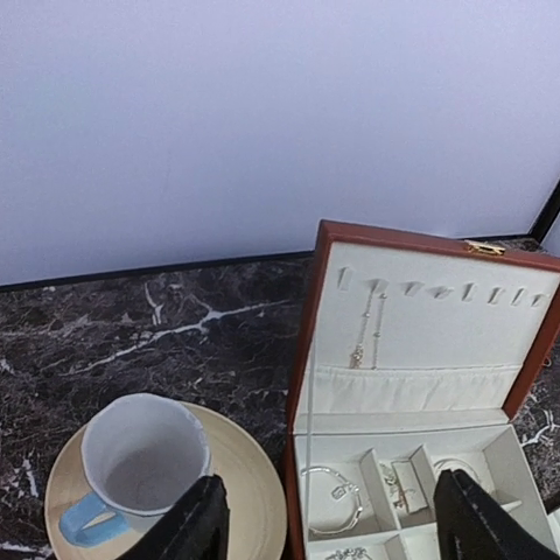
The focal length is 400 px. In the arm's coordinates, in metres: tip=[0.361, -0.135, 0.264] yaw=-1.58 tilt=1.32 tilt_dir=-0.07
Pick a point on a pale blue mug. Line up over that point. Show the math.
Pale blue mug: at (145, 446)
Where the gripper would land: below the picture
Gap right in the picture: about -0.096 m
Gap up in the picture: about 0.089 m
Picture right, in the arm's axes = (cos(yaw), sin(yaw)) = (cos(-1.58), sin(-1.58)) = (-0.009, -1.000)
Picture up, in the arm's axes = (-sin(yaw), cos(yaw)) = (1.000, -0.009)
Move = gap right * picture right + gap up * picture up = -0.096 * (-0.009, -1.000) + 0.089 * (1.000, -0.009) = (0.090, 0.095) m
Goal = tip + move = (0.361, -0.135) + (0.090, 0.095) = (0.451, -0.040) m
Distance to move = sqrt(0.090^2 + 0.095^2) = 0.131 m
Lined up before the move (within 0.02 m)? 0.131 >= 0.02, so no
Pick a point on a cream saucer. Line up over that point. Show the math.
Cream saucer: at (246, 471)
Where the gripper would land: below the picture
Gap right in the picture: about -0.016 m
Gap up in the picture: about 0.105 m
Picture right, in the arm's axes = (cos(yaw), sin(yaw)) = (cos(-1.58), sin(-1.58)) = (-0.009, -1.000)
Picture up, in the arm's axes = (-sin(yaw), cos(yaw)) = (1.000, -0.009)
Move = gap right * picture right + gap up * picture up = -0.016 * (-0.009, -1.000) + 0.105 * (1.000, -0.009) = (0.105, 0.015) m
Goal = tip + move = (0.361, -0.135) + (0.105, 0.015) = (0.466, -0.120) m
Distance to move = sqrt(0.105^2 + 0.015^2) = 0.106 m
Lined up before the move (within 0.02 m)? 0.106 >= 0.02, so no
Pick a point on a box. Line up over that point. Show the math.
Box: at (428, 333)
Where the gripper would land: below the picture
Gap right in the picture: about 0.107 m
Gap up in the picture: about 0.180 m
Picture right, in the arm's axes = (cos(yaw), sin(yaw)) = (cos(-1.58), sin(-1.58)) = (-0.009, -1.000)
Picture up, in the arm's axes = (-sin(yaw), cos(yaw)) = (1.000, -0.009)
Move = gap right * picture right + gap up * picture up = 0.107 * (-0.009, -1.000) + 0.180 * (1.000, -0.009) = (0.179, -0.109) m
Goal = tip + move = (0.361, -0.135) + (0.179, -0.109) = (0.540, -0.244) m
Distance to move = sqrt(0.179^2 + (-0.109)^2) = 0.210 m
Lined up before the move (within 0.02 m)? 0.210 >= 0.02, so no
